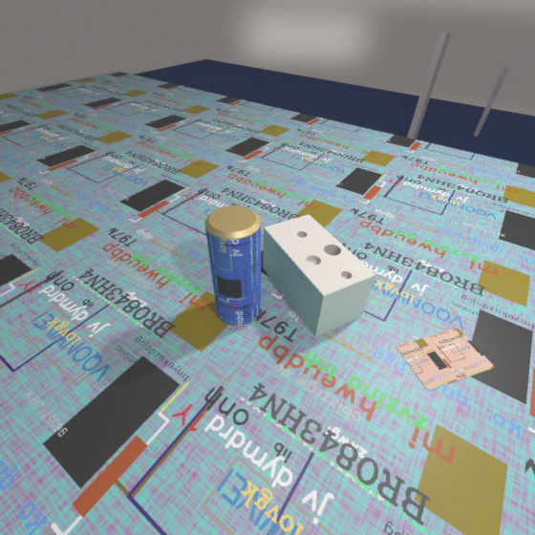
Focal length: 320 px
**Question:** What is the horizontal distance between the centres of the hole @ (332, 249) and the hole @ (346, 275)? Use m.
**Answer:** 0.043 metres

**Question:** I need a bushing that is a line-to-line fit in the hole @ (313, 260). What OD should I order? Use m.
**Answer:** 0.017 metres

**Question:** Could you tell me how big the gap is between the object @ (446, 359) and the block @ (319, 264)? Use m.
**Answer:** 0.052 metres

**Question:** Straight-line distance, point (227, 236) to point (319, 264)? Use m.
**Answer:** 0.117 metres

